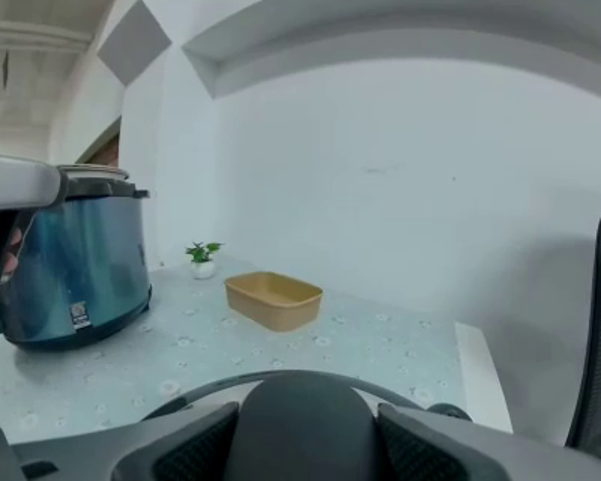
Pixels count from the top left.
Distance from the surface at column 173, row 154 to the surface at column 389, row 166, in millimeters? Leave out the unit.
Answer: 630
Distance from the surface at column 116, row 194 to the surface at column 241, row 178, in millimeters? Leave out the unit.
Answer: 502
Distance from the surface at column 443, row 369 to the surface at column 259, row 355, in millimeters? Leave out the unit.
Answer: 245
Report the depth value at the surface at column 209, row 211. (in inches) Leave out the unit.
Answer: 32.0
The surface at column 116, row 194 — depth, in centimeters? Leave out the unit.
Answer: 24.5
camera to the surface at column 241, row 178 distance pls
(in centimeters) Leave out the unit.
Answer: 72.7
